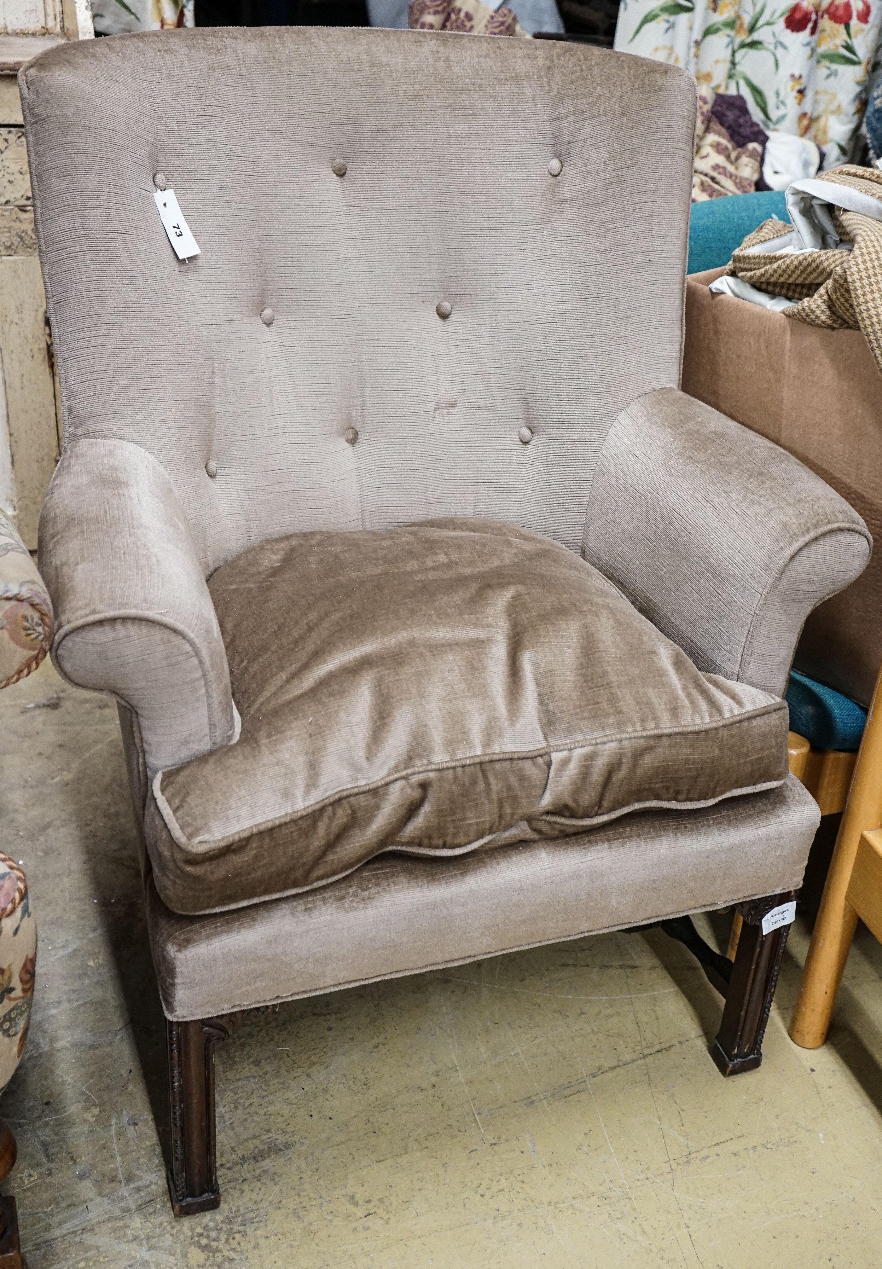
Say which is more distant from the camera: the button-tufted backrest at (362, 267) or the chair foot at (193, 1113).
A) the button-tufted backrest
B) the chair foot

A) the button-tufted backrest

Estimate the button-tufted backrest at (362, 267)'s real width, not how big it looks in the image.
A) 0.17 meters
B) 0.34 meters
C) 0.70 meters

C) 0.70 meters

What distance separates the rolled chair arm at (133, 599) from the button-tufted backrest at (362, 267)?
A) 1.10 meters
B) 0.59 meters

B) 0.59 meters

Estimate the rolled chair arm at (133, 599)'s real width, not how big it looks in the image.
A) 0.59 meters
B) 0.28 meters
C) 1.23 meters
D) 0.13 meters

D) 0.13 meters

